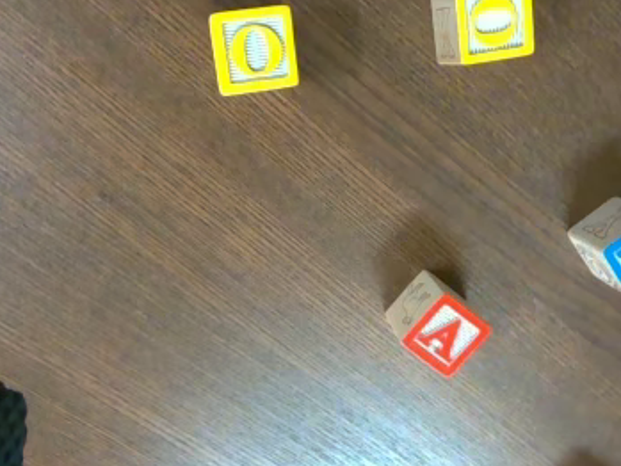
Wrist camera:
Starting from the middle of the photo, should the arm slide right or left to touch the block seen at 483,9?
right

If the camera image were accidentally flipped horizontally once, which side of the gripper would the block seen at 483,9 be on, right or left?
left

